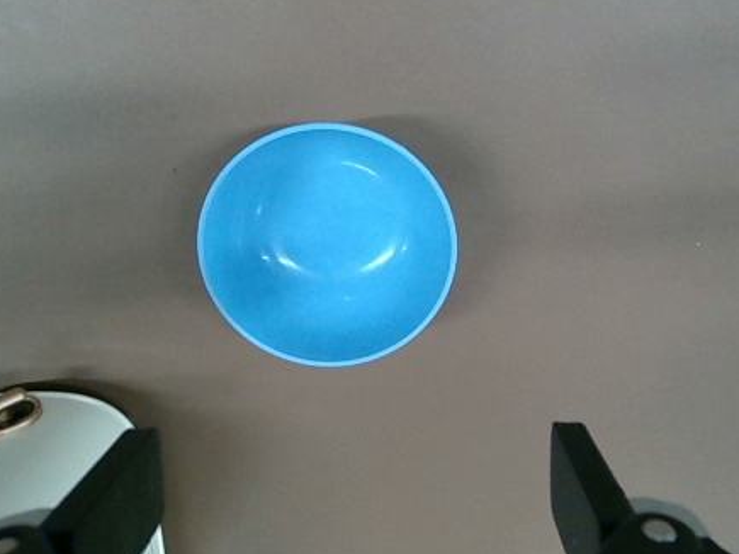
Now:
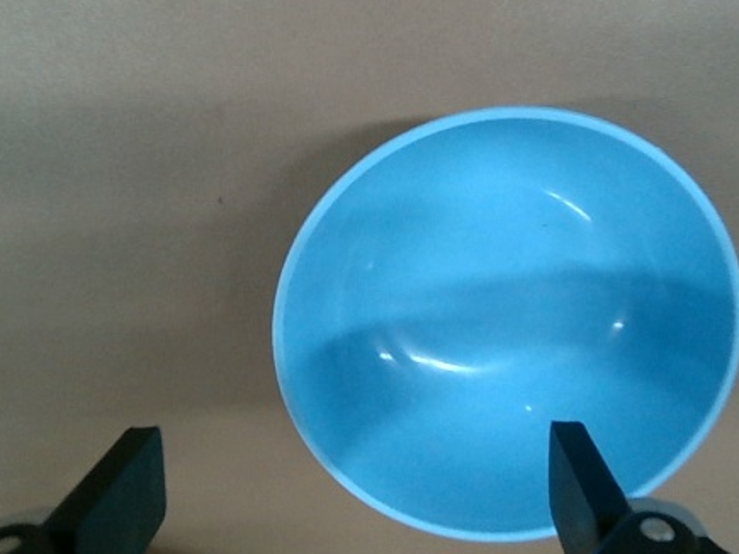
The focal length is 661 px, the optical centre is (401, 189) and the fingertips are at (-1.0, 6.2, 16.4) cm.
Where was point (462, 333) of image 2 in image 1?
[313, 250]
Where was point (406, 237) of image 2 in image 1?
[280, 191]
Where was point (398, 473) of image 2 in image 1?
[271, 327]
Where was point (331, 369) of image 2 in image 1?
[235, 269]
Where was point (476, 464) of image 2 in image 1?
[320, 326]
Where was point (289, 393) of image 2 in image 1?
[210, 283]
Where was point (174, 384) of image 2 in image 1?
[141, 283]
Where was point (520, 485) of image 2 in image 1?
[345, 337]
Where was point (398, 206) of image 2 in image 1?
[272, 173]
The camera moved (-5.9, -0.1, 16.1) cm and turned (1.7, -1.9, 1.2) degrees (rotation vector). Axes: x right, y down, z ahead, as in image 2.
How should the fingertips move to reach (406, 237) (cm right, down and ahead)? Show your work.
Same point in image 1: (280, 191)
Lens distortion: small
Without the rotation = (280, 191) rotated by (-1.7, 1.9, -1.2) degrees = (303, 213)
Disparity in x = 303 - 406 = -103 px
Pixels from centre = 303 - 401 = -98 px
Depth = (focal length * move right - pixels from centre * move ahead) / disparity = (661 * (-5.9) - (-98) * 16.1) / (-103) = (-3899.9 - (-1577.8)) / (-103) = -2322.1 / (-103) = 22.5 cm
Right of the camera = (x - centre x) * depth / focal length = (406 - 401) * 22.5 / 661 = 0.2 cm
Down from the camera = (y - centre y) * depth / focal length = (237 - 189) * 22.5 / 661 = 1.6 cm
Offset = (right, down, depth) - fingertips = (0.2, 1.6, 22.5) - (-1.0, 6.2, 16.4) = (1.2, -4.6, 6.1) cm
Between the fingers? no
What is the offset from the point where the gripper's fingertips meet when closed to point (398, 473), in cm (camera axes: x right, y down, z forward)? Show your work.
Same point in image 1: (271, 327)
Lens distortion: small
Without the rotation = (271, 327) rotated by (-1.7, 1.9, -1.2) degrees = (296, 349)
Disparity in y = 349 - 473 = -124 px
Pixels from centre = 349 - 189 = 160 px
Depth = (focal length * move down - pixels from centre * move ahead) / disparity = (661 * (-0.1) - 160 * 16.1) / (-124) = (-66.1 - 2576) / (-124) = -2642.1 / (-124) = 21.3 cm
Right of the camera = (x - centre x) * depth / focal length = (398 - 401) * 21.3 / 661 = -0.1 cm
Down from the camera = (y - centre y) * depth / focal length = (473 - 189) * 21.3 / 661 = 9.2 cm
Offset = (right, down, depth) - fingertips = (-0.1, 9.2, 21.3) - (-1.0, 6.2, 16.4) = (0.9, 3.0, 4.9) cm
Between the fingers? no
